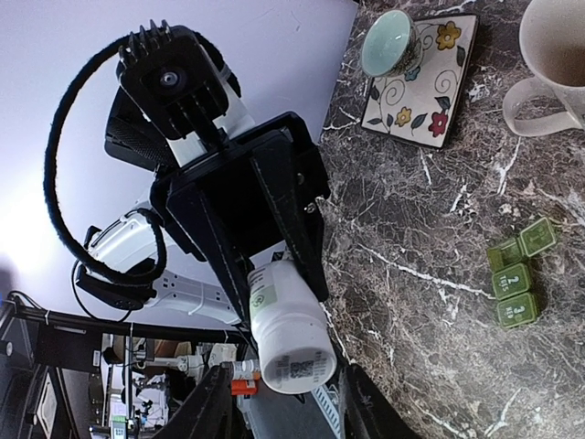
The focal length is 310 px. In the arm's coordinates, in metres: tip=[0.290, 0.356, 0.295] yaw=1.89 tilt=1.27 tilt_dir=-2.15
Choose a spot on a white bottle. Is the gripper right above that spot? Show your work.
White bottle: pixel (289, 322)
Going straight down, the gripper lands at: (289, 379)
Gap right in the picture ~ 0.000 m
Gap up in the picture ~ 0.019 m
Picture right, in the arm's axes = (cos(yaw), sin(yaw)) = (cos(1.89), sin(1.89)) = (-0.314, 0.949)
Picture up, in the arm's axes = (-sin(yaw), cos(yaw)) = (-0.949, -0.314)
Move = gap right * picture right + gap up * picture up = 0.000 * (-0.314, 0.949) + 0.019 * (-0.949, -0.314) = (-0.018, -0.006) m
Goal = tip + move = (0.290, 0.356) + (-0.018, -0.006) = (0.272, 0.350) m
Distance to move = sqrt((-0.018)**2 + (-0.006)**2) = 0.019 m
Lined up (within 0.02 m)? 0.019 < 0.02, so yes
